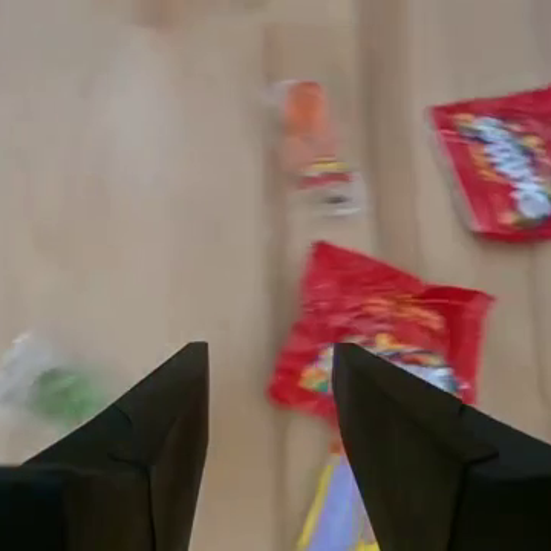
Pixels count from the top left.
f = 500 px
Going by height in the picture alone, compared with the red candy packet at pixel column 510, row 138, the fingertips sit lower.
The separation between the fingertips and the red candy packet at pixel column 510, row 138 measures 186 millimetres.
